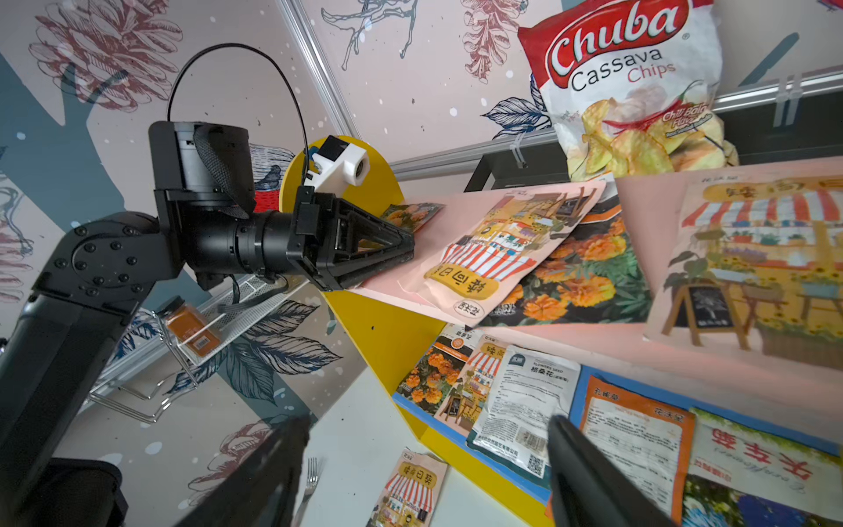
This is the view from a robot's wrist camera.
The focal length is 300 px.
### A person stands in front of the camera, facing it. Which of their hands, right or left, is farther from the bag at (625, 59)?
Right

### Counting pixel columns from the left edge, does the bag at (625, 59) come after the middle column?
Yes

